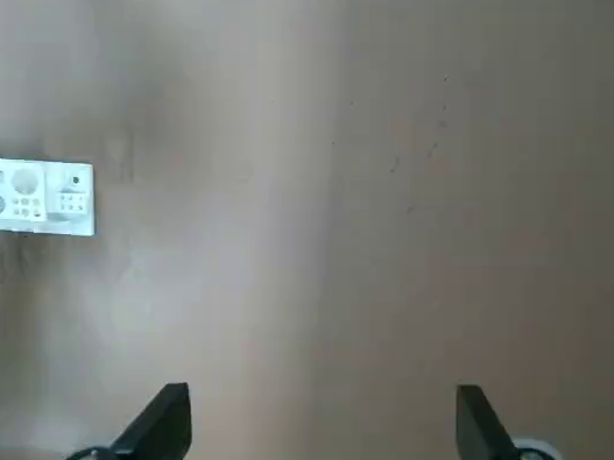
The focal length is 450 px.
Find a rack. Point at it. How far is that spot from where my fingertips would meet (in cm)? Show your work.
Where the fingertips would meet: at (327, 388), depth: about 15.6 cm
Rack: at (36, 196), depth: about 61.1 cm
Forward = object depth - fingertip depth = 61.1 - 15.6 = 45.5 cm
Right of the fingertips: about -42.3 cm
Down from the fingertips: about -10.1 cm
Straight-line distance = sqrt(forward^2 + right^2 + down^2) = sqrt(45.5^2 + (-42.3)^2 + (-10.1)^2) = 62.9 cm
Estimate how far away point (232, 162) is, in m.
0.603
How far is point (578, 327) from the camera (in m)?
0.601
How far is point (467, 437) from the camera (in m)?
0.126
